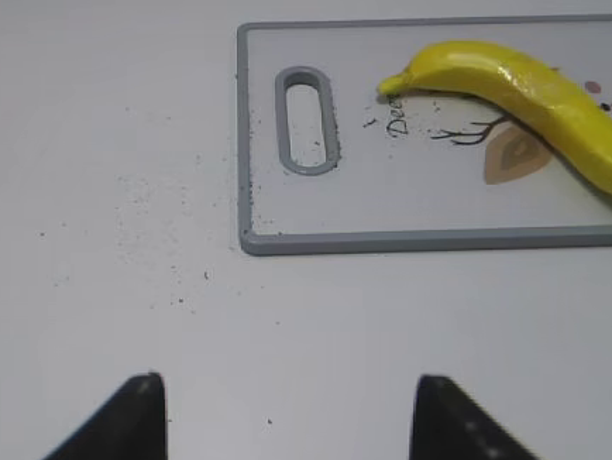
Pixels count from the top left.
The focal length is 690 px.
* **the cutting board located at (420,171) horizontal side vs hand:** Right
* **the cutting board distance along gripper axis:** 33 centimetres
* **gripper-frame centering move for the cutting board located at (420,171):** Right by 9 centimetres / down by 4 centimetres
